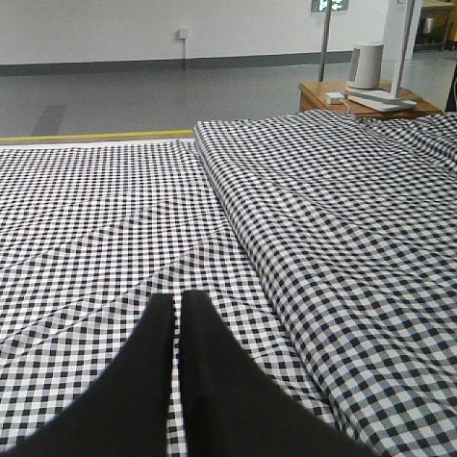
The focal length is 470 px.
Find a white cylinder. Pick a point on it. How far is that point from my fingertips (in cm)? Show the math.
Where the fingertips would meet: at (180, 324), depth ~ 12.0 cm
White cylinder: at (365, 76), depth ~ 191.4 cm
Forward = object depth - fingertip depth = 191.4 - 12.0 = 179.4 cm
Right of the fingertips ~ 74.2 cm
Down from the fingertips ~ -55.4 cm
Straight-line distance = sqrt(forward**2 + right**2 + down**2) = sqrt(179.4**2 + 74.2**2 + (-55.4)**2) = 201.9 cm
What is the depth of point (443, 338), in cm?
60.2
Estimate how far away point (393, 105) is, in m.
1.728
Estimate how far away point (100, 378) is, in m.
0.077
